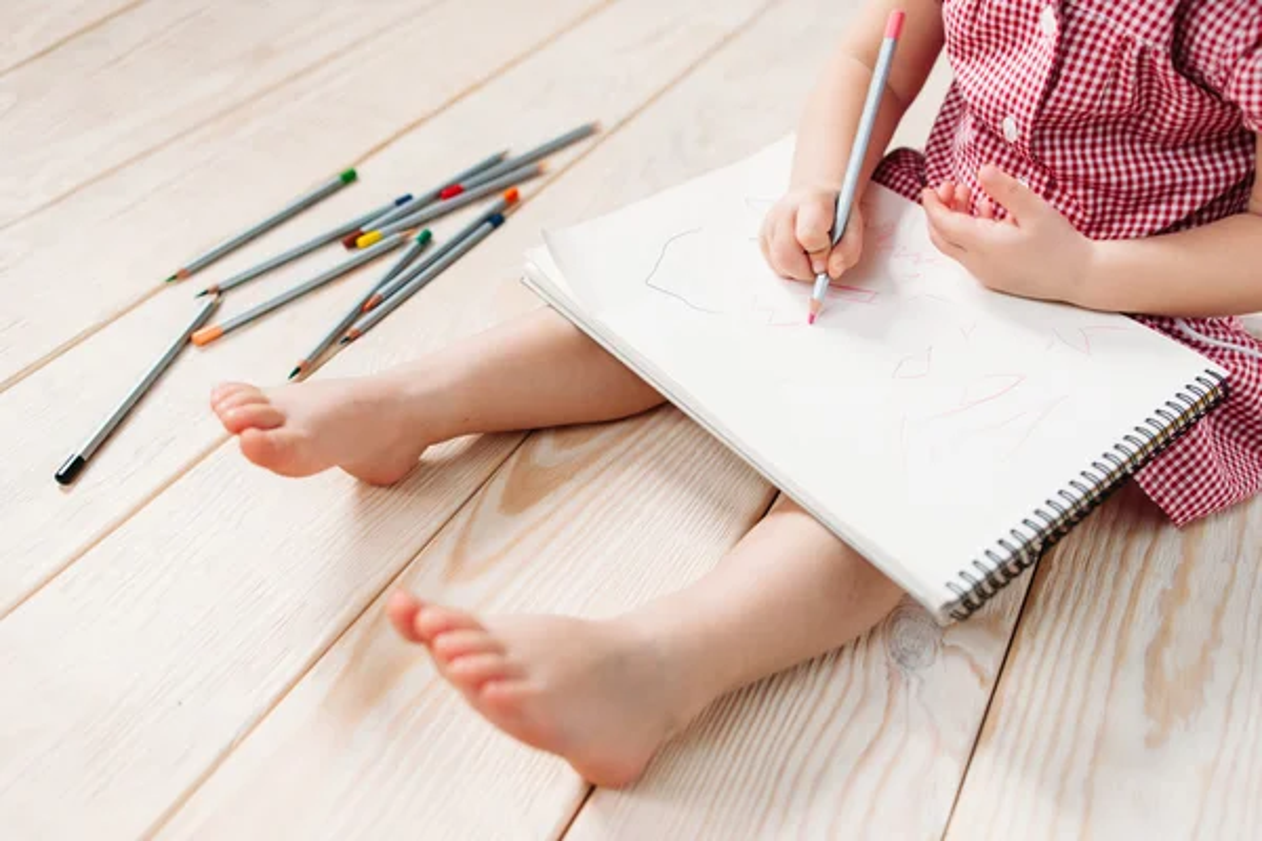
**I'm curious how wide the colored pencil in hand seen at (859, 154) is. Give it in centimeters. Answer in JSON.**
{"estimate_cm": 0.7}

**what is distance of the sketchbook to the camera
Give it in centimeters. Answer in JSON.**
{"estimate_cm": 78.2}

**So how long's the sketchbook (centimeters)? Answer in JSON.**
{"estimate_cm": 29.5}

